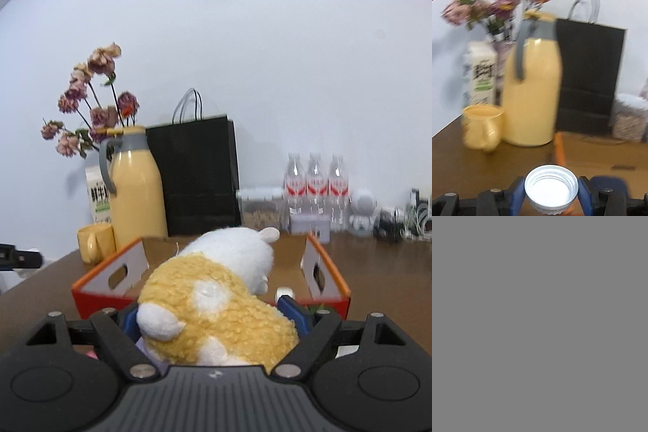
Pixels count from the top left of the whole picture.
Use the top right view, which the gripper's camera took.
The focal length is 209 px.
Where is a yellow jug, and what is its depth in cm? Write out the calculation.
Pixel: (531, 99)
Edge pixels: (504, 75), (561, 82)
Apparent size = √((561 - 504)² + (82 - 75)²) = 57 px
Actual size ≈ 13.4 cm
Depth = focal length × actual size / apparent size = 209 × 13.4 / 57 = 49.1 cm
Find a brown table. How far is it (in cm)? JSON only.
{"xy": [447, 167], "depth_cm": 36.4}
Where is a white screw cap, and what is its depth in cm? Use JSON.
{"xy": [551, 190], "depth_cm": 13.5}
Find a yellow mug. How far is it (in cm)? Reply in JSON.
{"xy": [482, 126], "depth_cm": 41.9}
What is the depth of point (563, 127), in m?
0.622
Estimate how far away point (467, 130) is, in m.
0.434
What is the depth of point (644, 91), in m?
0.669
